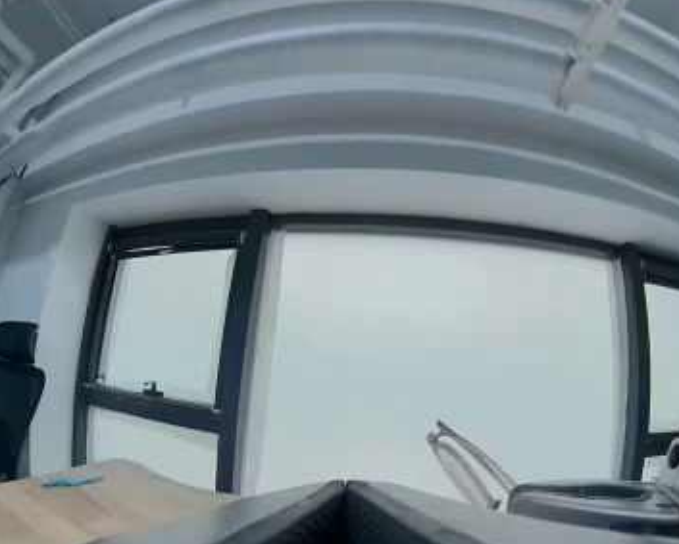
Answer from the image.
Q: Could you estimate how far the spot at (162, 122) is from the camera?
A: I'd estimate 106.5 cm.
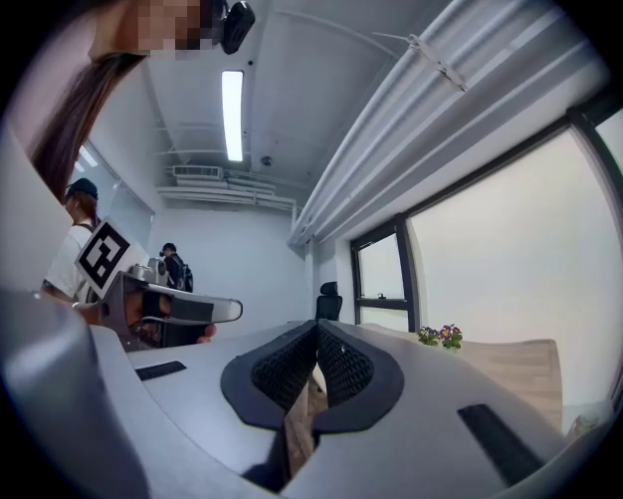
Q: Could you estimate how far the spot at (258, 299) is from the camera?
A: I'd estimate 257.9 cm.
